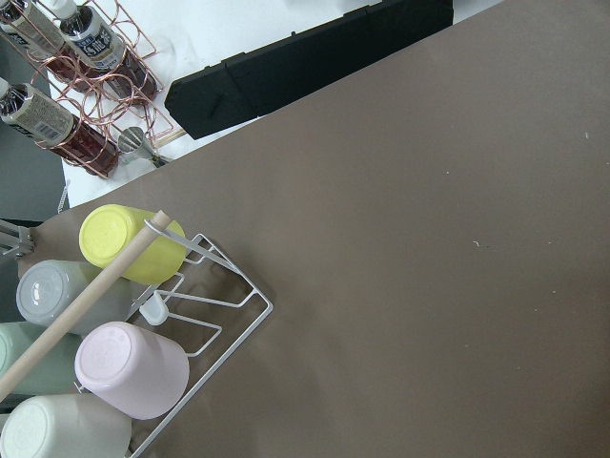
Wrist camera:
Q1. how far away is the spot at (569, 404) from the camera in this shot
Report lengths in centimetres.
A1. Maybe 40.1 centimetres.

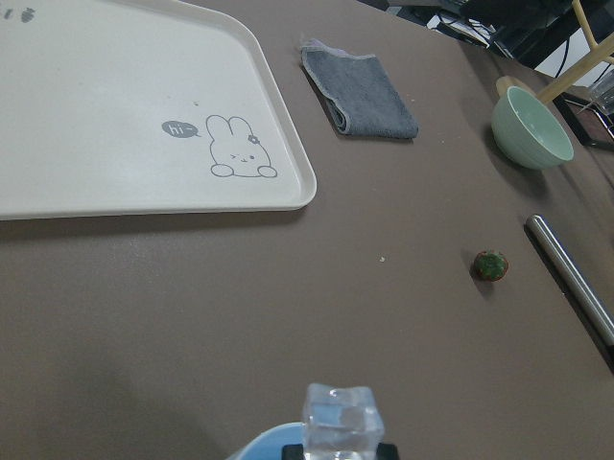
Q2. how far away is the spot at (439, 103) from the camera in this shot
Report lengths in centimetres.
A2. Maybe 61.8 centimetres.

